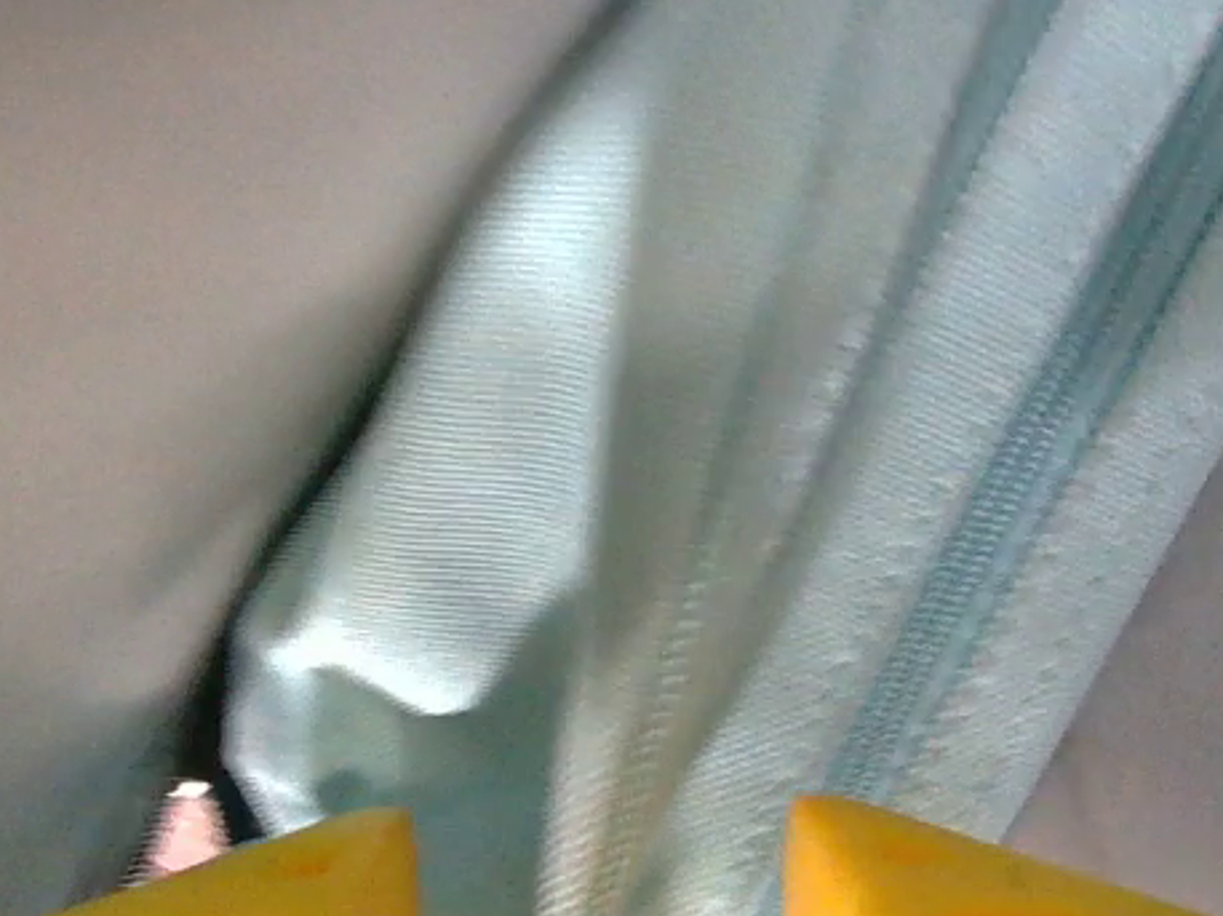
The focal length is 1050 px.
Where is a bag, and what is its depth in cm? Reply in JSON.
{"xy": [863, 305], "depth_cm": 10.2}
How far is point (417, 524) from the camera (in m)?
0.125
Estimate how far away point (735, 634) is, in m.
0.111
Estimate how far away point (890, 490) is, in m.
0.105
